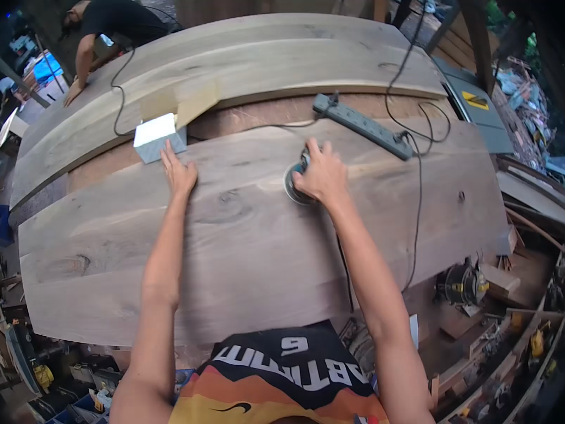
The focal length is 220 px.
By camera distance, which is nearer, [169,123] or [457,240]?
[169,123]

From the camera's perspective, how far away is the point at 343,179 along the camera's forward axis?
1.322 ft

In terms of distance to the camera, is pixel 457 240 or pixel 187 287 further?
pixel 457 240

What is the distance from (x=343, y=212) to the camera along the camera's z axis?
0.371 m

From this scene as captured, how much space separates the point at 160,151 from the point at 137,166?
10.5cm

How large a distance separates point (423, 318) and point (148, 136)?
1937 mm

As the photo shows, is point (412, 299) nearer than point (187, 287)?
No

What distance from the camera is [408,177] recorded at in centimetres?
59.7

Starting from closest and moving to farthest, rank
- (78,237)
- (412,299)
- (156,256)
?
(156,256) < (78,237) < (412,299)

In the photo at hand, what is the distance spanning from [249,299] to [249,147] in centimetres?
39.9

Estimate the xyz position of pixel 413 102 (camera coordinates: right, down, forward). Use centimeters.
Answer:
(56.0, -47.0, 71.7)

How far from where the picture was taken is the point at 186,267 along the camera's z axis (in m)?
0.503

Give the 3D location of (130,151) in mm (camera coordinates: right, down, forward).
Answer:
(-521, -218, 600)

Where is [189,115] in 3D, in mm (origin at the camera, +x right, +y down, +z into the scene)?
(-236, -252, 484)

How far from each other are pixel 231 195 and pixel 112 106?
58.4 cm

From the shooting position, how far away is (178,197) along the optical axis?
1.486 feet

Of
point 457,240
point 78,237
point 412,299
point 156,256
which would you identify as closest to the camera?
point 156,256

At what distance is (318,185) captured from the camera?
401 millimetres

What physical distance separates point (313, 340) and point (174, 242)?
0.358 m

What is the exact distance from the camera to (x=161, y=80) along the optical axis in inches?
21.91

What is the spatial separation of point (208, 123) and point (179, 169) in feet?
0.813

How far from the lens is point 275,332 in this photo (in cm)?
47.4

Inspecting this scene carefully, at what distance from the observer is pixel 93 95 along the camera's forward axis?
0.526m
